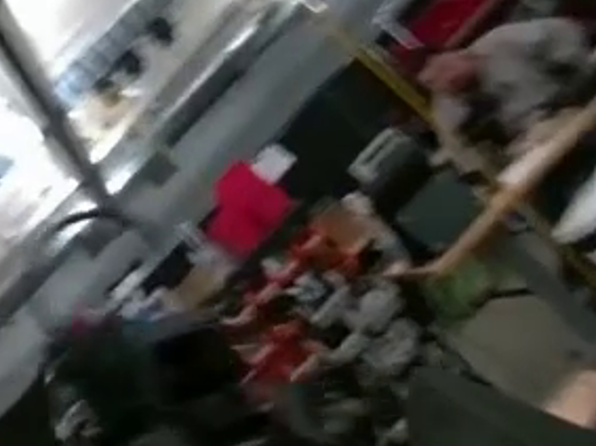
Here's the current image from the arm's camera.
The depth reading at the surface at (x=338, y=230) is 2.4m.
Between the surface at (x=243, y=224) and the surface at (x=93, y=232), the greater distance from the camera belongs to the surface at (x=93, y=232).
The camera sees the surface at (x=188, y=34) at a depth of 4.8m.
